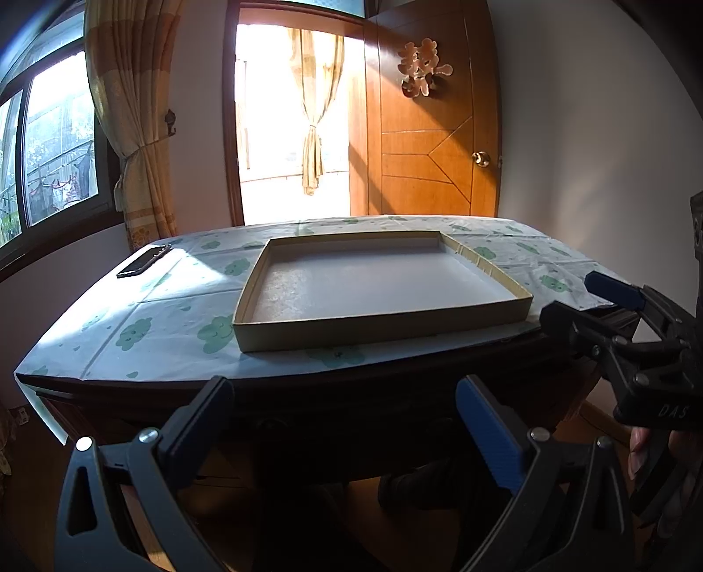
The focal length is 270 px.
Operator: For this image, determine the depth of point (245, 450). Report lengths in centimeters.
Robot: It's about 19.9 centimeters away.
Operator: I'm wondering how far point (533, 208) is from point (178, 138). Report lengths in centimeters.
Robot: About 143.4 centimeters apart.
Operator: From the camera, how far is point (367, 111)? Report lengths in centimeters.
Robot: 119.2 centimeters, roughly.
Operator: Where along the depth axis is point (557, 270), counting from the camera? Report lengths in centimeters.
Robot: Roughly 36.5 centimeters.
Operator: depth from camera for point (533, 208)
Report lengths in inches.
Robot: Maybe 31.6 inches.
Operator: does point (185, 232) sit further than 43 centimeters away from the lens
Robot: Yep.
